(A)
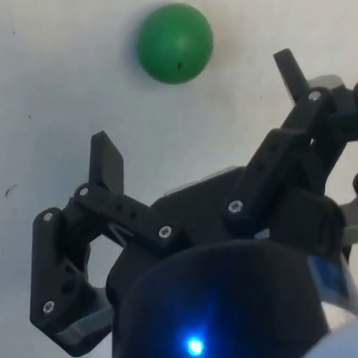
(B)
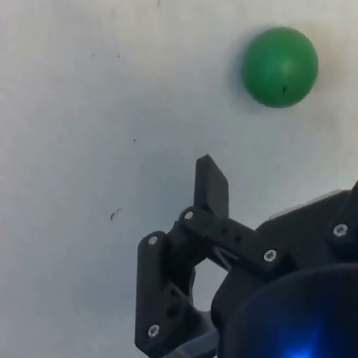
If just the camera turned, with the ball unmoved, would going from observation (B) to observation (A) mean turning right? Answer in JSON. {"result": "yes"}
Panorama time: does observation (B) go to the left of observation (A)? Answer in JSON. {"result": "yes"}
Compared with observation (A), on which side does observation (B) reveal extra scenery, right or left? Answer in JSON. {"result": "left"}
